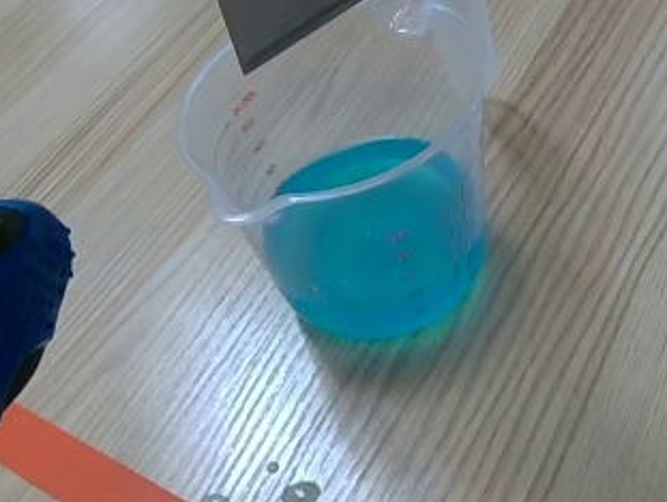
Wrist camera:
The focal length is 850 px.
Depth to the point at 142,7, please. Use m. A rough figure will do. Close to 0.48 metres.
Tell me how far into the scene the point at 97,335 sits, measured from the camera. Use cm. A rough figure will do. Around 33 centimetres.
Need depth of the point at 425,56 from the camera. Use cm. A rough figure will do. Estimated at 29 centimetres.
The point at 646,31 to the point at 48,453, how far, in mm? Estimated: 294 millimetres.
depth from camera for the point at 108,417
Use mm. Looks like 301 millimetres.
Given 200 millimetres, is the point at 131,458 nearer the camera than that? No
